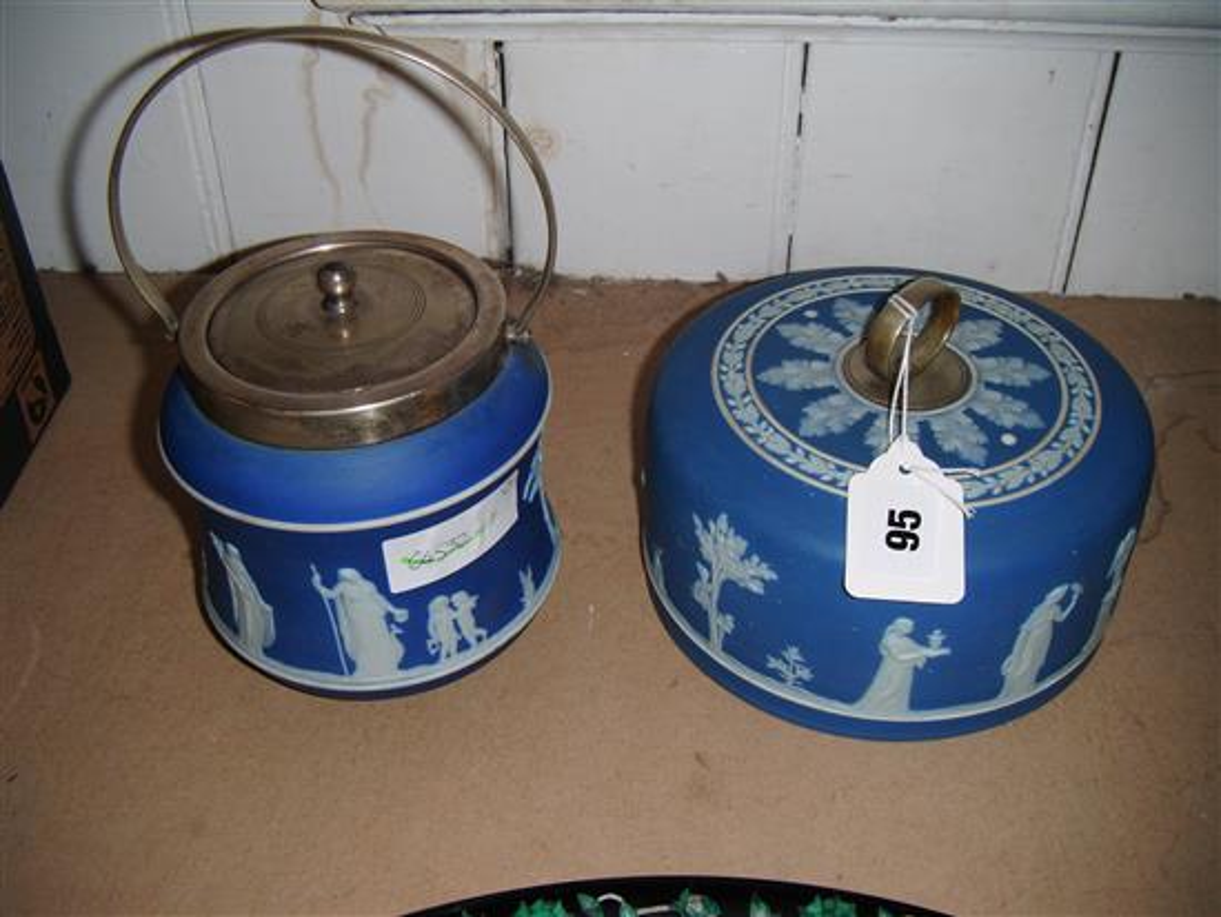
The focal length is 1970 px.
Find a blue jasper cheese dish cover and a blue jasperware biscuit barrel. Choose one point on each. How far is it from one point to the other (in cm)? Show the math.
Blue jasper cheese dish cover: at (793, 487), depth ≈ 65.9 cm
Blue jasperware biscuit barrel: at (356, 440), depth ≈ 65.0 cm
Offset in the image plane ≈ 14.6 cm
Depth offset = 65.9 - 65.0 = 0.9 cm
Straight-line distance = √(offset in the image plane² + depth offset²) = √(14.6² + 0.9²) = 14.6 cm
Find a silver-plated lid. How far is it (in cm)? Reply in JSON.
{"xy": [342, 338], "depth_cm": 67.0}
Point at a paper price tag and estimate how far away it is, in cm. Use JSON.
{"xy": [904, 531], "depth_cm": 64.1}
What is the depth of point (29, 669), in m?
0.740
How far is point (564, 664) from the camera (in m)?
0.747
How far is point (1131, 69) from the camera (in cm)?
83.9
